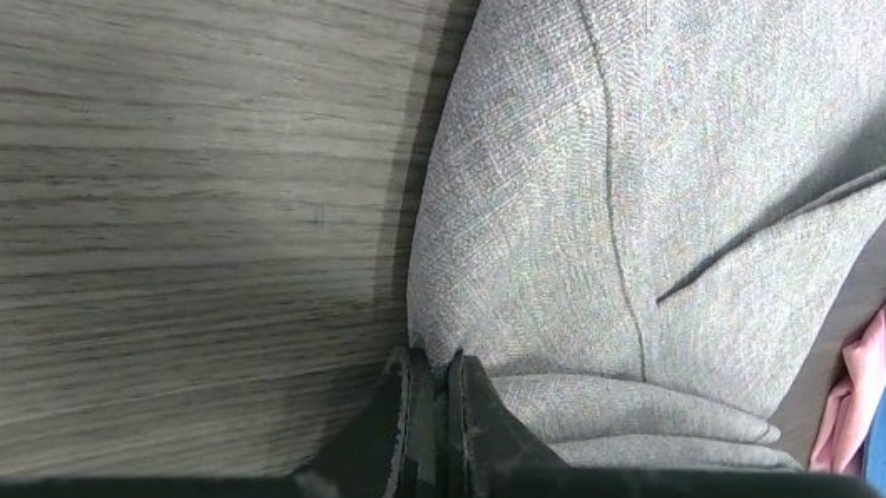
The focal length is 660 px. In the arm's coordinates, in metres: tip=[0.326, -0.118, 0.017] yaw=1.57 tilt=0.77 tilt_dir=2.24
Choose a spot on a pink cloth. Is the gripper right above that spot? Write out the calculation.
Pink cloth: at (855, 398)
Going straight down, the gripper lands at: (418, 351)
Gap right in the image: about 0.285 m
Gap up in the image: about -0.128 m
Image right, in the arm's axes = (cos(yaw), sin(yaw)) = (cos(1.57), sin(1.57)) = (0.001, 1.000)
Image up, in the arm's axes = (-sin(yaw), cos(yaw)) = (-1.000, 0.001)
Move = gap right * image right + gap up * image up = 0.285 * (0.001, 1.000) + (-0.128) * (-1.000, 0.001) = (0.128, 0.285) m
Goal = tip + move = (0.326, -0.118) + (0.128, 0.285) = (0.454, 0.167) m
Length of the move = sqrt(0.128^2 + 0.285^2) = 0.312 m
Lined up (within 0.02 m)? 0.312 >= 0.02, so no
